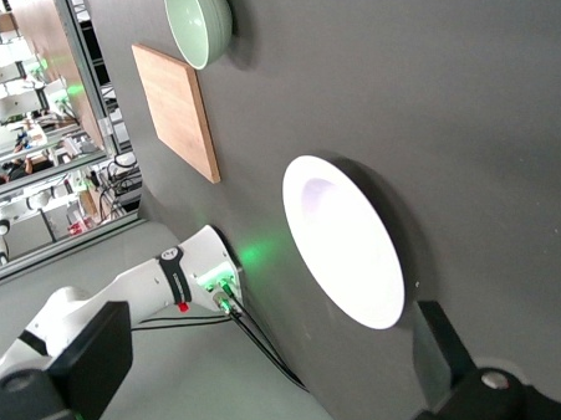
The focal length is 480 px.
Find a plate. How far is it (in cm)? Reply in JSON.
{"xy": [338, 232], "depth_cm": 60.6}
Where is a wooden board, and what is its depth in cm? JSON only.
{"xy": [171, 83], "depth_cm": 95.9}
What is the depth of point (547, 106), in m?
0.32
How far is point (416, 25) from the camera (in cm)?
39.3
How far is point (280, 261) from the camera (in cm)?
84.8
